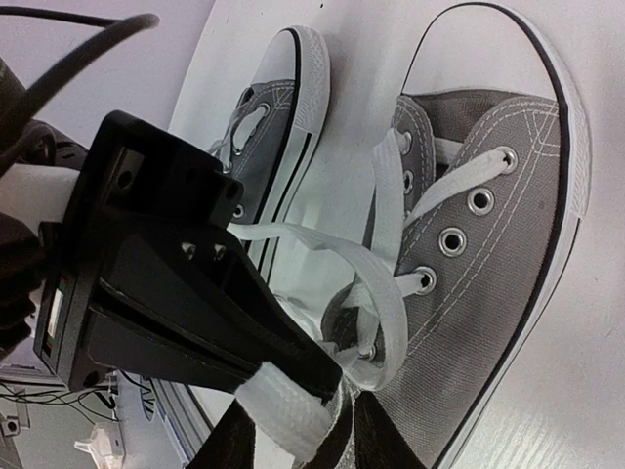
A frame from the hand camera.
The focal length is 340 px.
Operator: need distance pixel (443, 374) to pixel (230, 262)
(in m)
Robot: 0.090
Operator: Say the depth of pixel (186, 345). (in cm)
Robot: 9.0
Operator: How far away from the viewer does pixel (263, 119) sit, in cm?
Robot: 22.2
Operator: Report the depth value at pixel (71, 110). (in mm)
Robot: 511
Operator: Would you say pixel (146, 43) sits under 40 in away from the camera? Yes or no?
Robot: yes
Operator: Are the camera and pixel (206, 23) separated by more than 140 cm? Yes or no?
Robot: no
